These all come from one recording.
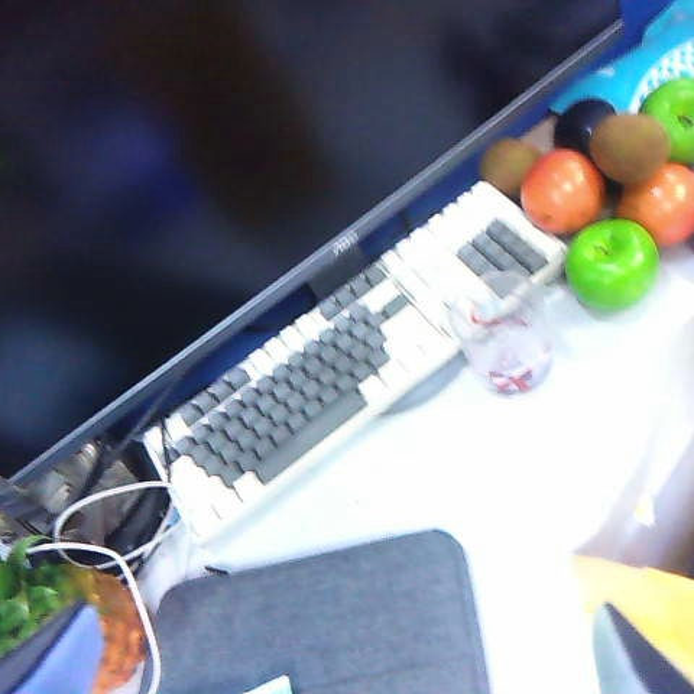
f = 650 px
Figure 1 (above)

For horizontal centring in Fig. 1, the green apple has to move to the left.
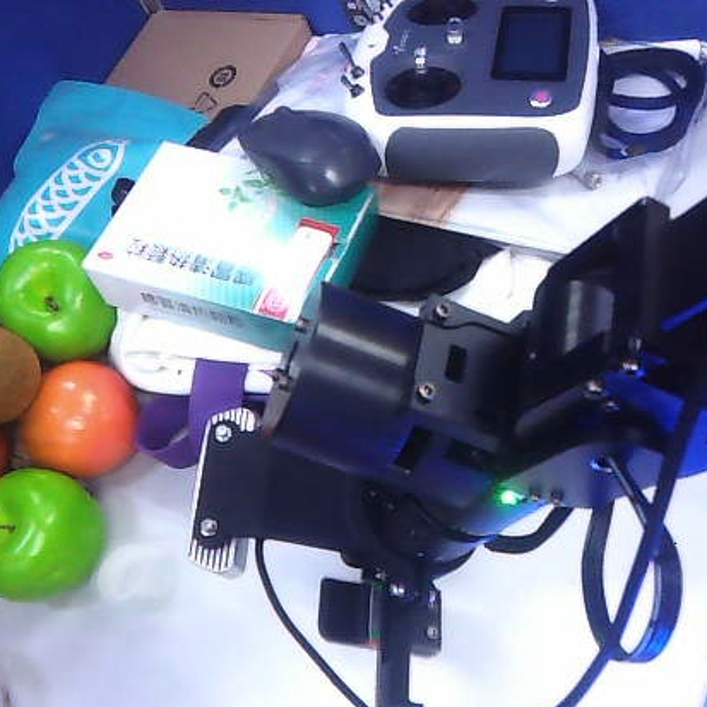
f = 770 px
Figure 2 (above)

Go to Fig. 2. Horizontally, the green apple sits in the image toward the left.
